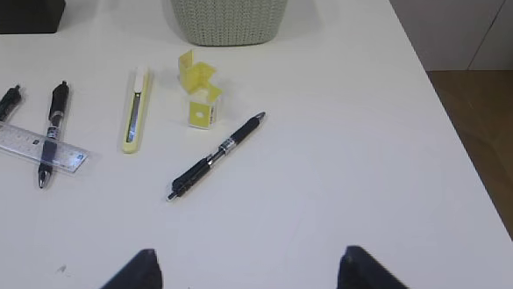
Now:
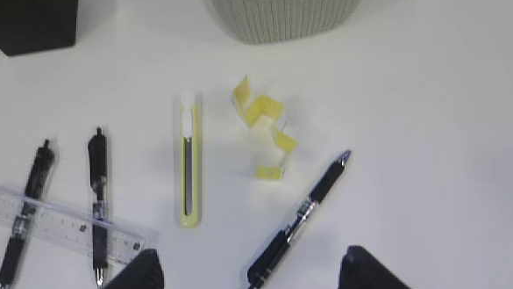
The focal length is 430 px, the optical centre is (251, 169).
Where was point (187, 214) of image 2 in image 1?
[128, 142]
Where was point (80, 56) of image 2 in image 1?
[59, 40]
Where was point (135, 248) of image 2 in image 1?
[79, 158]
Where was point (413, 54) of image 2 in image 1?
[317, 64]
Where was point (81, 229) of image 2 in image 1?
[34, 142]
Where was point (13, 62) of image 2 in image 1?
[2, 38]
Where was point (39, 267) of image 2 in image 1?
out of view
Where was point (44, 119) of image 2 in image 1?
[18, 75]
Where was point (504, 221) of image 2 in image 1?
[374, 164]
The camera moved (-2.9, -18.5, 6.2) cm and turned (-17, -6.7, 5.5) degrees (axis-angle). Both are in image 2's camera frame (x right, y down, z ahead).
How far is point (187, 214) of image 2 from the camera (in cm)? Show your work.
Match in image 1: (128, 142)
Lens distortion: small
With the camera's turn undone = (128, 142) rotated by (17, 6.7, -5.5) degrees = (167, 20)
Disparity in y = 20 - 214 = -194 px
Pixels from centre = 20 - 169 = -149 px
Depth = (focal length * move down - pixels from centre * move ahead) / disparity = (430 * (-18.5) - (-149) * 6.2) / (-194) = (-7955 - (-923.8)) / (-194) = -7031.2 / (-194) = 36.2 cm
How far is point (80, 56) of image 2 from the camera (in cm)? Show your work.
Match in image 1: (59, 40)
Lens distortion: small
With the camera's turn undone = (59, 40) rotated by (17, 6.7, -5.5) degrees = (76, -87)
Disparity in y = -87 - 56 = -143 px
Pixels from centre = -87 - 169 = -256 px
Depth = (focal length * move down - pixels from centre * move ahead) / disparity = (430 * (-18.5) - (-256) * 6.2) / (-143) = (-7955 - (-1587.2)) / (-143) = -6367.8 / (-143) = 44.5 cm
